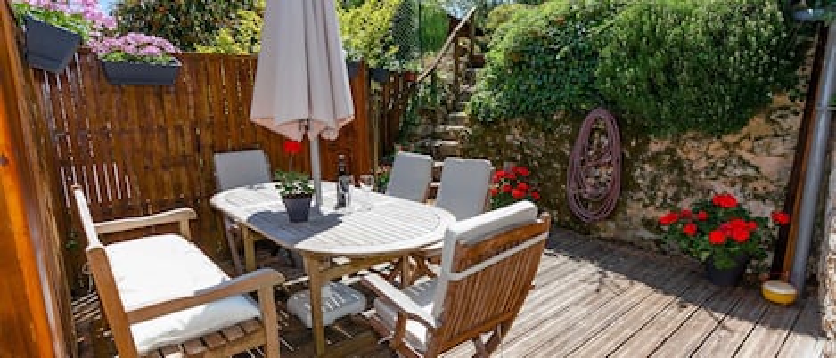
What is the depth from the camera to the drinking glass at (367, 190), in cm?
352.1
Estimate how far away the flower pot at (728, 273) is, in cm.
331.6
